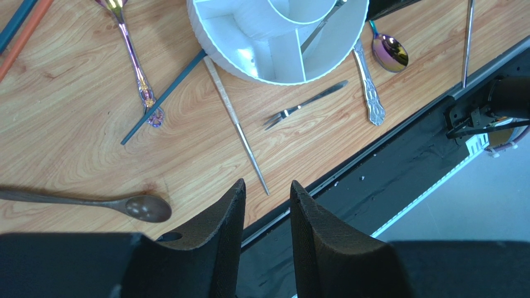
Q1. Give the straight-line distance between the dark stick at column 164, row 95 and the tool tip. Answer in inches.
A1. 7.3

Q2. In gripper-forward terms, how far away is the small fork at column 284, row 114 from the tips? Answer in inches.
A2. 6.4

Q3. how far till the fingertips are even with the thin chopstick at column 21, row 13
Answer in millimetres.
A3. 155

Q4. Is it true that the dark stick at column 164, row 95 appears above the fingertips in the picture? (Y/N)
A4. Y

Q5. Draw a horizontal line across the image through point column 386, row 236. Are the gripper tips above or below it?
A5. above

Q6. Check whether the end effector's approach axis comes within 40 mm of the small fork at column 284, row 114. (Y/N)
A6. N

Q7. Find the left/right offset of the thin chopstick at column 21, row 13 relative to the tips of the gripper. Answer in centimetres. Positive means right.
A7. -21.3

